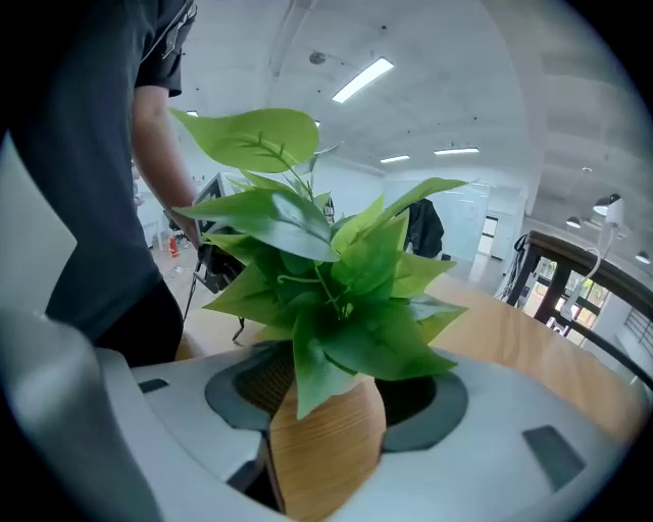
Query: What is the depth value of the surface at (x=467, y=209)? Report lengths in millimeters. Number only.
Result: 3419
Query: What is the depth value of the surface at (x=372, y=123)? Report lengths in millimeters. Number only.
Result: 3309
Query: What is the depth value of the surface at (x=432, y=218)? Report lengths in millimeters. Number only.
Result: 1450
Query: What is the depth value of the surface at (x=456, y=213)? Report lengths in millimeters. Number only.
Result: 3683
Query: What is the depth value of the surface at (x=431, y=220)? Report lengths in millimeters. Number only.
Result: 1454
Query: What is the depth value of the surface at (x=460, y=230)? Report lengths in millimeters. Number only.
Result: 3659
